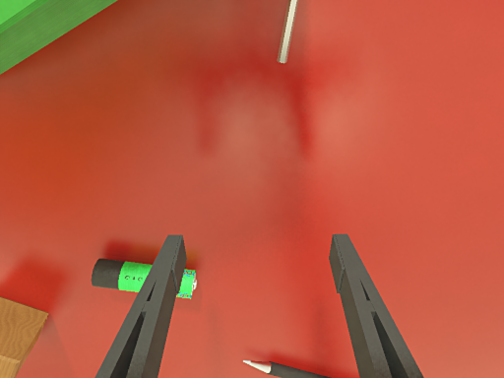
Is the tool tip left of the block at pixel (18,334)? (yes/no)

no

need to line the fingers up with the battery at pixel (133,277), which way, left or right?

left

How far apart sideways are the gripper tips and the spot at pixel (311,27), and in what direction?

0.018 metres right

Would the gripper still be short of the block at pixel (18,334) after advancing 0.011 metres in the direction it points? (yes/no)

yes

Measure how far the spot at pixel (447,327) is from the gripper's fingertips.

0.159 metres

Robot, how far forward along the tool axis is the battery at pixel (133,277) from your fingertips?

0.028 metres

